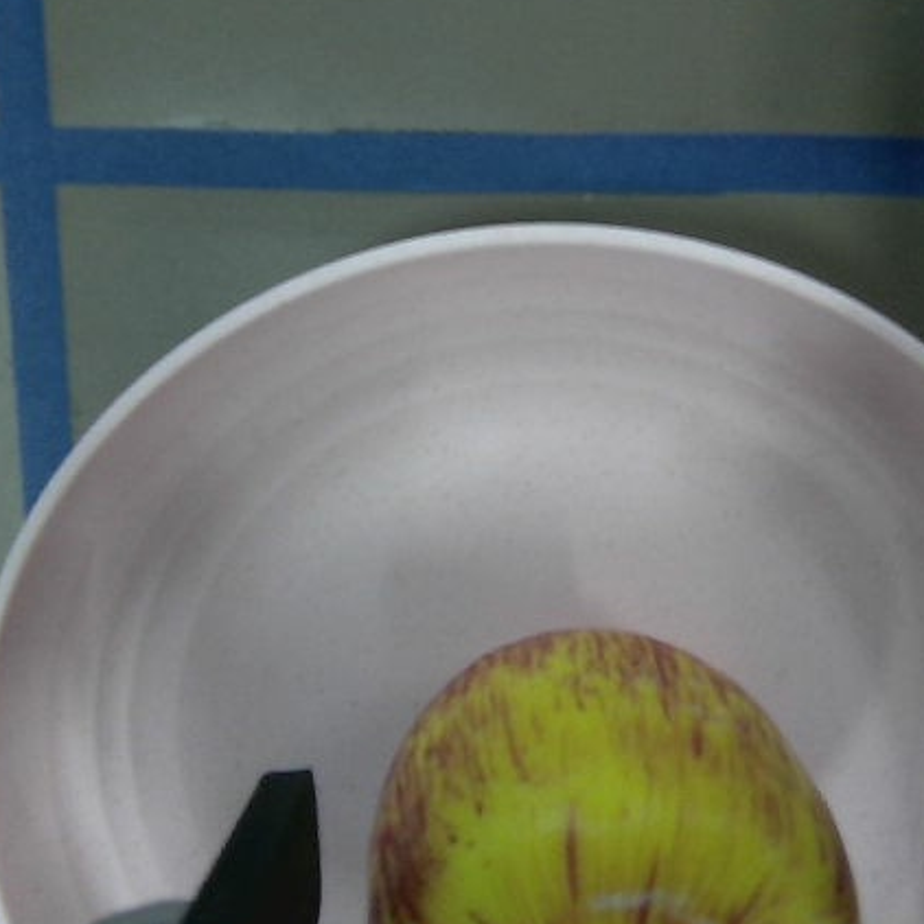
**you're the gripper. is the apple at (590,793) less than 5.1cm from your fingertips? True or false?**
True

